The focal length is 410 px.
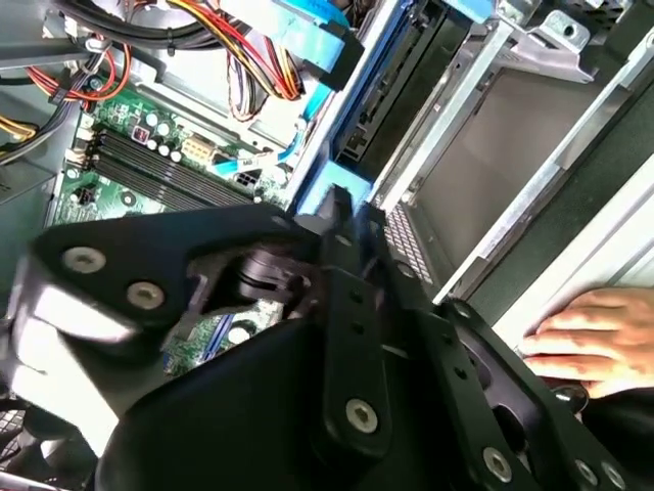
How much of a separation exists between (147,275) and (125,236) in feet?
0.04

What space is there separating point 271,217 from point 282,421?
59mm

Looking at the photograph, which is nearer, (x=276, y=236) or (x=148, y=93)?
(x=276, y=236)

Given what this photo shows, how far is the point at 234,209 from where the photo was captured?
0.11m

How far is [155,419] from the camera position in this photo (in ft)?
0.18

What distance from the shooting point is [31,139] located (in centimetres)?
28.1

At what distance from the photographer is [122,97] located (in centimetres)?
28.3

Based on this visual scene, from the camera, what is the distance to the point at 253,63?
21.9cm

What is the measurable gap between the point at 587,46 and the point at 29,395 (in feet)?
0.60

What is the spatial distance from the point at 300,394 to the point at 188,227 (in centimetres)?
4.4

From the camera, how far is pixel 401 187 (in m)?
0.17

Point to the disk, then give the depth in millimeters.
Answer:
(380,96), 153 millimeters

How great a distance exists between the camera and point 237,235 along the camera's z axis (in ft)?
0.32

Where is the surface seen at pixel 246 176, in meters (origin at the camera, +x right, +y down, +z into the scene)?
(-0.059, -0.050, 0.303)

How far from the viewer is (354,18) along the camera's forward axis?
0.24 metres

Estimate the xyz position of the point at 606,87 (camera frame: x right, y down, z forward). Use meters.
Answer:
(0.096, -0.053, 0.137)

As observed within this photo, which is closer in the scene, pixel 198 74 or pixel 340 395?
pixel 340 395

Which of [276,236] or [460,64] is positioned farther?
[460,64]
